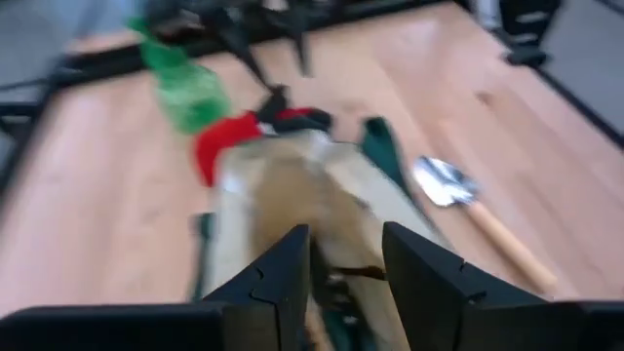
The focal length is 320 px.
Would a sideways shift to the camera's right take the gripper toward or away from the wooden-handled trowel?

toward

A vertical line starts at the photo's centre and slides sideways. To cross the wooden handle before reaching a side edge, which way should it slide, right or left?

right

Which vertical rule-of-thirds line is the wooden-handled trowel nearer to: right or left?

right

